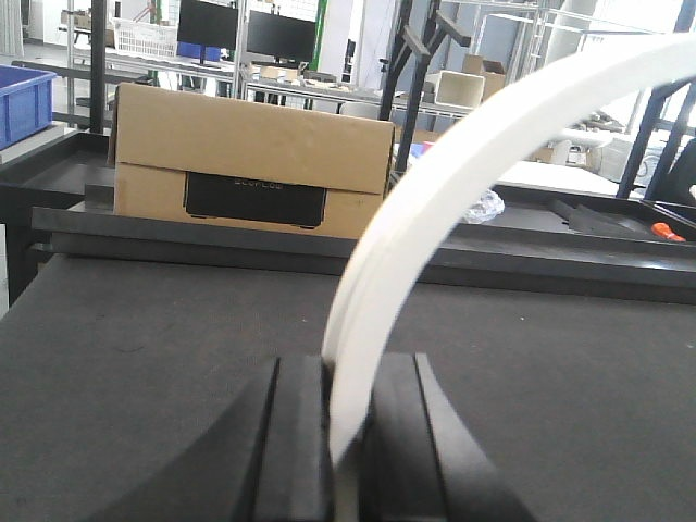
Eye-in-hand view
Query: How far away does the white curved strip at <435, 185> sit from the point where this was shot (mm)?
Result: Looking through the camera, the white curved strip at <435, 185> is about 85 millimetres away.
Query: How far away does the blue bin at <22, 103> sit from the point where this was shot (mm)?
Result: Looking through the camera, the blue bin at <22, 103> is about 1424 millimetres away.
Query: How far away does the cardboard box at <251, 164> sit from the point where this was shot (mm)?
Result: Looking through the camera, the cardboard box at <251, 164> is about 900 millimetres away.
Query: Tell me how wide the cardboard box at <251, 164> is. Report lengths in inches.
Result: Width-wise, the cardboard box at <251, 164> comes in at 8.3 inches.
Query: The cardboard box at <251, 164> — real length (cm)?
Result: The real-world length of the cardboard box at <251, 164> comes to approximately 45.2 centimetres.
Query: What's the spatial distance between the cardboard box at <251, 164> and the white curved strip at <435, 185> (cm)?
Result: Going straight from the cardboard box at <251, 164> to the white curved strip at <435, 185> covers 83.8 centimetres.
